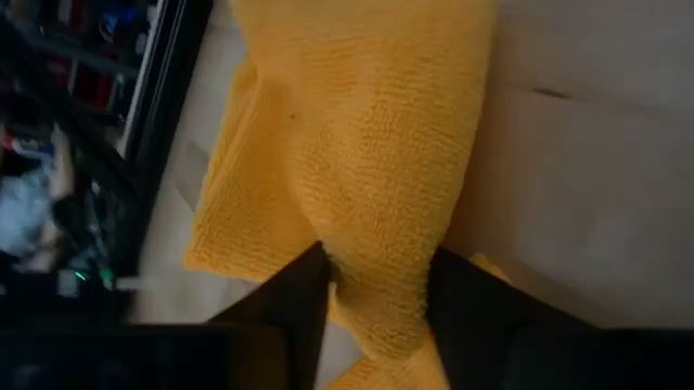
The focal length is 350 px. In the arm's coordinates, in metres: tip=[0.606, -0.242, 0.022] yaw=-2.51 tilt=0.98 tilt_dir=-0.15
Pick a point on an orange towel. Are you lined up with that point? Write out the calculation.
Orange towel: pixel (382, 309)
Spot straight below the gripper: (382, 259)
Gap right in the picture ≈ 0.006 m
Gap up in the picture ≈ -0.014 m
Picture right, in the arm's axes = (cos(yaw), sin(yaw)) = (cos(-2.51), sin(-2.51)) = (-0.807, -0.590)
Picture up, in the arm's axes = (-sin(yaw), cos(yaw)) = (0.590, -0.807)
Move = gap right × picture right + gap up × picture up = 0.006 × (-0.807, -0.590) + (-0.014) × (0.590, -0.807) = (-0.013, 0.008) m
Goal = tip + move = (0.606, -0.242) + (-0.013, 0.008) = (0.593, -0.234) m
Distance to move = √((-0.013)² + 0.008²) = 0.015 m
Lined up (within 0.02 m)? 0.015 < 0.02, so yes
